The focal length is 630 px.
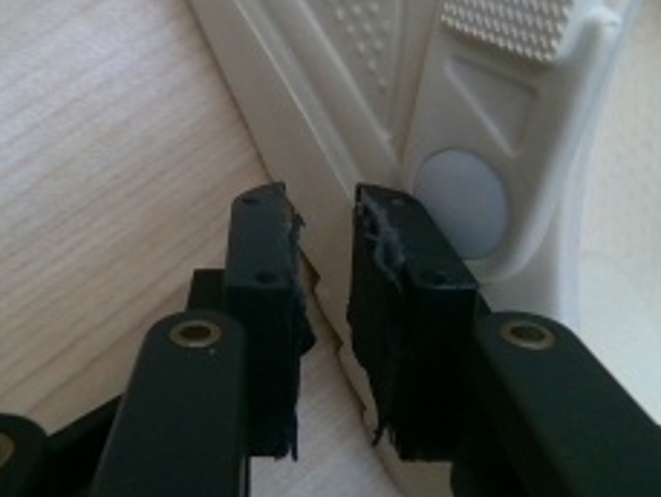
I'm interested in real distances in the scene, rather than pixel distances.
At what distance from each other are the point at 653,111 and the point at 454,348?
0.135 meters

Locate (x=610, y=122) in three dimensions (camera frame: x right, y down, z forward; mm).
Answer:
(76, -34, 179)

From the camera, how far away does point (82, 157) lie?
0.121 m

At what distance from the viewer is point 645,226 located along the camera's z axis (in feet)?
0.602

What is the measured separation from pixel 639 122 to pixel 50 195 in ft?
0.509

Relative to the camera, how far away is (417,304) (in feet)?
0.253

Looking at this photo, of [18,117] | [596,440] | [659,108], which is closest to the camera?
[596,440]

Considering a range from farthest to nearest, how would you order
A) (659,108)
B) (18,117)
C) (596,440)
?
(659,108) → (18,117) → (596,440)

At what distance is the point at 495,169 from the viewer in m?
0.086

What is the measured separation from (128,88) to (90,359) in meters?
0.056

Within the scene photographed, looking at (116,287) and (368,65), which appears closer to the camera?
(368,65)

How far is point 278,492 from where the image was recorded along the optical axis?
0.441ft

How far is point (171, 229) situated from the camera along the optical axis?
0.419 ft

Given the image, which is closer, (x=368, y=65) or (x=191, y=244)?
(x=368, y=65)

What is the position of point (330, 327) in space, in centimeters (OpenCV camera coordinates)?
(0.0, 1.7, 13.3)

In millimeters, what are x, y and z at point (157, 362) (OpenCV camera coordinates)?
(-19, 13, 67)

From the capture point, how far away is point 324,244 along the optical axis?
0.120 meters

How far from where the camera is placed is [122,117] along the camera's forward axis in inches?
4.91

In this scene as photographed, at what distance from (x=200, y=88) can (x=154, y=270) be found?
0.132ft

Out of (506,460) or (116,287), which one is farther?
(116,287)

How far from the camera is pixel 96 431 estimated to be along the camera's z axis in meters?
0.068

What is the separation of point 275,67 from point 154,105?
0.034 meters

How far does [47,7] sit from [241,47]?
4.4 centimetres
